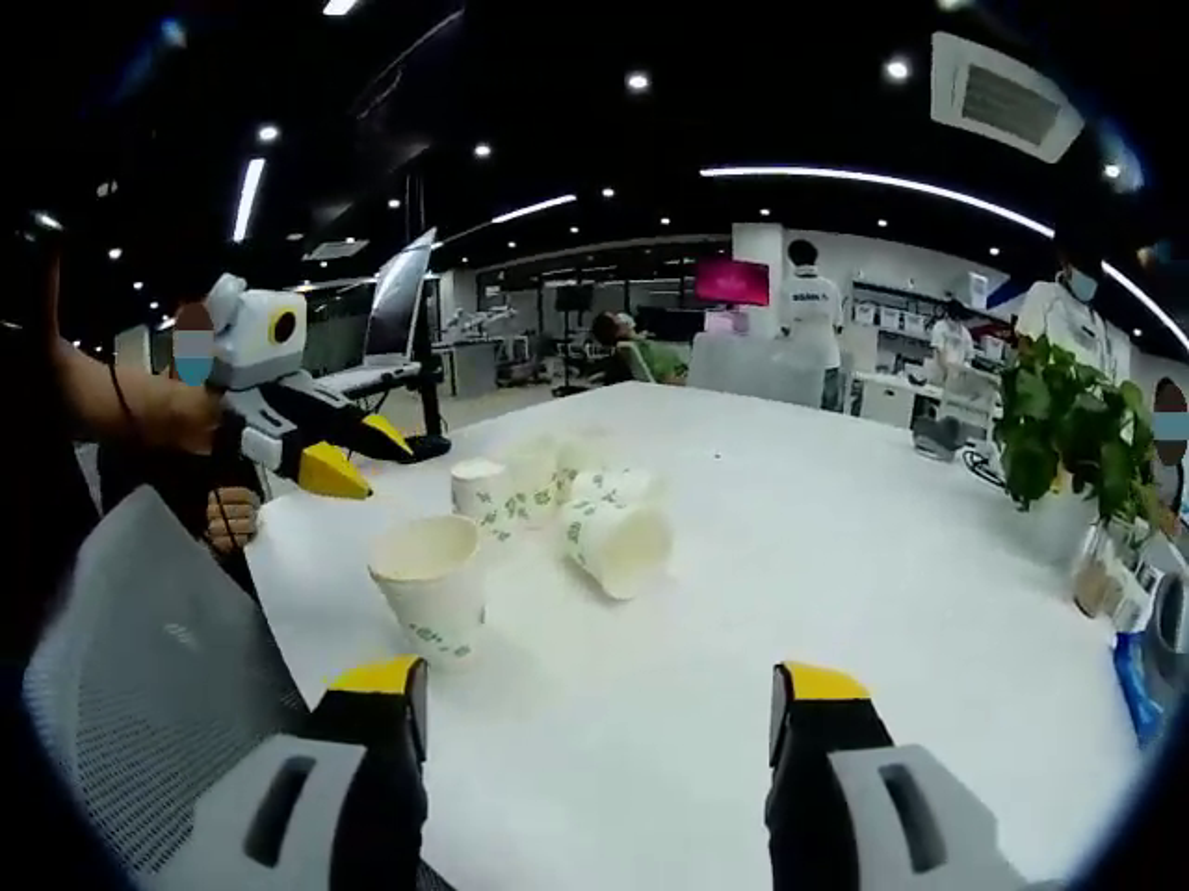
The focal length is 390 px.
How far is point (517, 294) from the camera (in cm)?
516.7
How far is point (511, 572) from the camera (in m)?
0.336
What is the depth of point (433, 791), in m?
0.143
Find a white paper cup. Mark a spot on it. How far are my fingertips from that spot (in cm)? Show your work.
Where the fingertips would meet: pixel (628, 637), depth ≈ 12.8 cm
White paper cup: pixel (480, 483), depth ≈ 32.4 cm
Ahead = object depth - fingertip depth = 32.4 - 12.8 = 19.6 cm
Right of the fingertips ≈ -11.0 cm
Down from the fingertips ≈ -5.0 cm
Total distance = √(ahead² + right² + down²) = √(19.6² + (-11.0)² + (-5.0)²) = 23.0 cm
